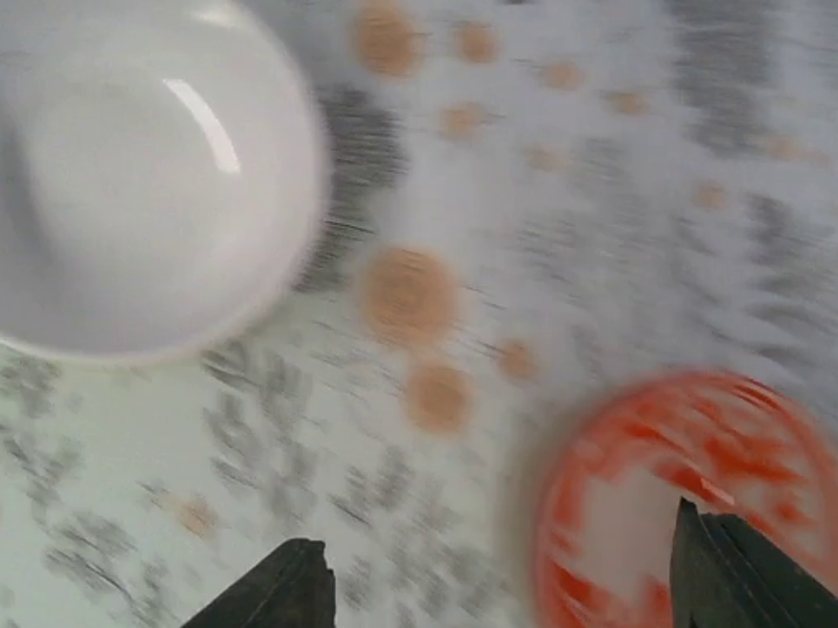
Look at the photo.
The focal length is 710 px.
### Lateral offset, tool tip to the patterned bowl at (703, 440)?
[A] right: 0.07 m
[B] left: 0.07 m
[A]

### fingers to the plain white bowl at (90, 139) how far
[A] 0.44 m
[B] 0.20 m
[C] 0.94 m
[B]

### tcp to the patterned bowl at (703, 440) along the approach axis, how far
[A] 0.04 m
[B] 0.07 m
[C] 0.15 m
[C]

